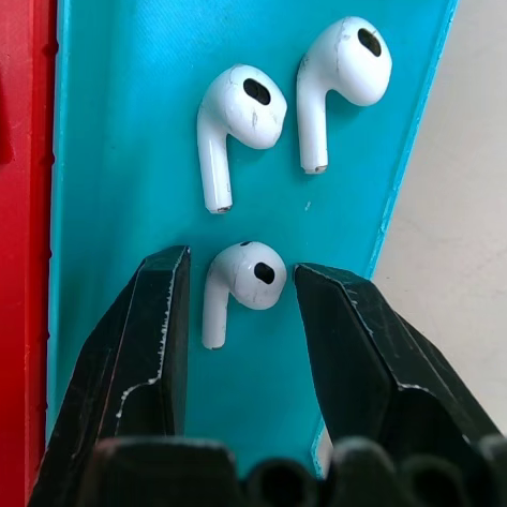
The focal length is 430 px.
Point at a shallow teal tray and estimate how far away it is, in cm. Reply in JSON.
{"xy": [142, 54], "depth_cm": 8.7}
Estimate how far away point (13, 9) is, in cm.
8.1
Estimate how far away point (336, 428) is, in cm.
7.9
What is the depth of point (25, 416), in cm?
10.7
